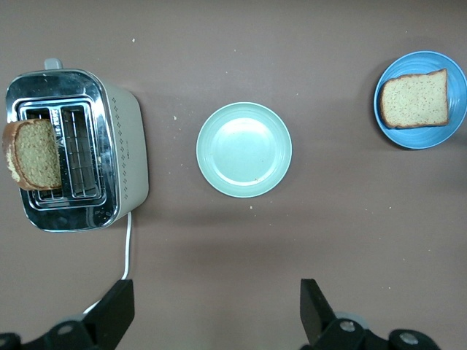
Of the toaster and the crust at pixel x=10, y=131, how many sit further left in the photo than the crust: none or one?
none
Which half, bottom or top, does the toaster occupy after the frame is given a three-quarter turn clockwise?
bottom
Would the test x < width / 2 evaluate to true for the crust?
yes
